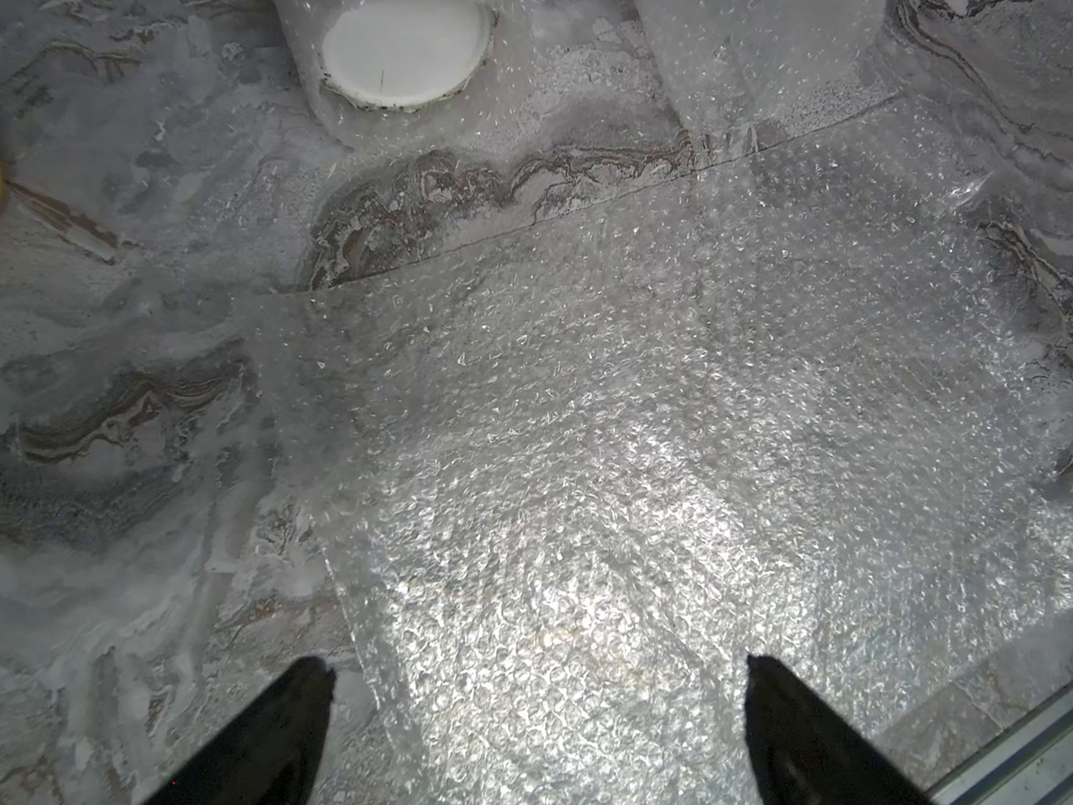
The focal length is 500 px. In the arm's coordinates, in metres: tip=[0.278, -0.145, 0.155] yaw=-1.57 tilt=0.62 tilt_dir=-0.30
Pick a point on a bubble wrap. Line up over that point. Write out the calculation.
Bubble wrap: pixel (688, 440)
Where the gripper would land: (482, 569)
Offset right in the image ≈ 0.106 m
Offset up in the image ≈ 0.059 m
Image right, in the arm's axes = (cos(yaw), sin(yaw)) = (cos(-1.57), sin(-1.57)) = (0.001, -1.000)
Image up, in the arm's axes = (-sin(yaw), cos(yaw)) = (1.000, 0.001)
Move = offset right × image right + offset up × image up = 0.106 × (0.001, -1.000) + 0.059 × (1.000, 0.001) = (0.059, -0.106) m
Goal = tip + move = (0.278, -0.145) + (0.059, -0.106) = (0.337, -0.251) m
Distance to move = √(0.059² + (-0.106)²) = 0.121 m
Lined up to begin with (within 0.02 m)? 0.121 ≥ 0.02, so no
